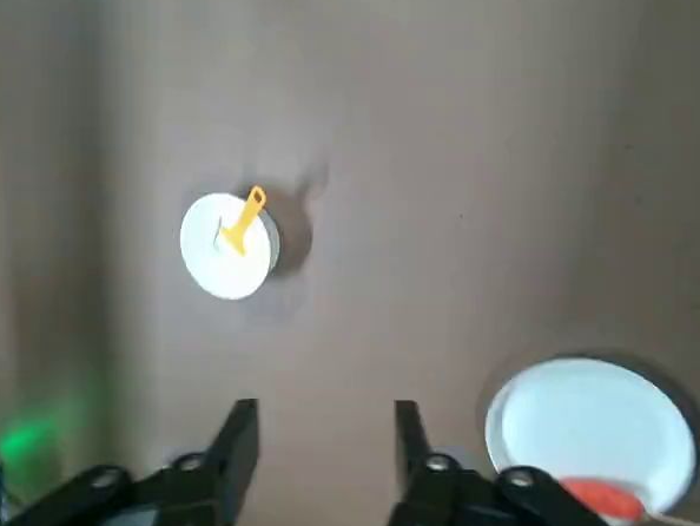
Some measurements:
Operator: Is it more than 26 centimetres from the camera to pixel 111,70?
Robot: yes
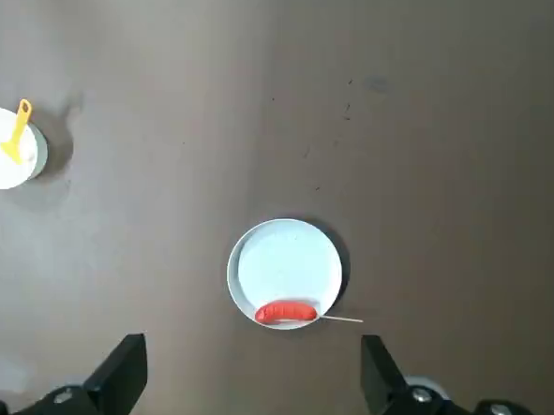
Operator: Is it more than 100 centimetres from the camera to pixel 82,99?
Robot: no
